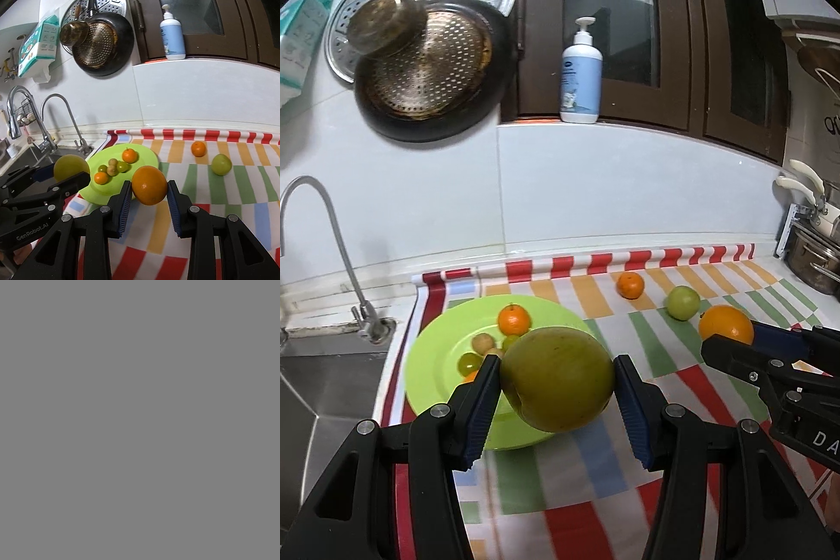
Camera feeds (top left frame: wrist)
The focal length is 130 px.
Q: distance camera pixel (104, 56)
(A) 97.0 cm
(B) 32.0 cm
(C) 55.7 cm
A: B
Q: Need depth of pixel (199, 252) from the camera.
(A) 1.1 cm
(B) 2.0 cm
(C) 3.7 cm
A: C
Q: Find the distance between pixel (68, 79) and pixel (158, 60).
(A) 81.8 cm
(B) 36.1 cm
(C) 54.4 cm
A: B
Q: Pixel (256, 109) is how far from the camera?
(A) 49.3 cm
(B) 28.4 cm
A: B
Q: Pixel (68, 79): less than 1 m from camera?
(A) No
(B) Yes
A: B
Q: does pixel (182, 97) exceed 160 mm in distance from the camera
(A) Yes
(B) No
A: A
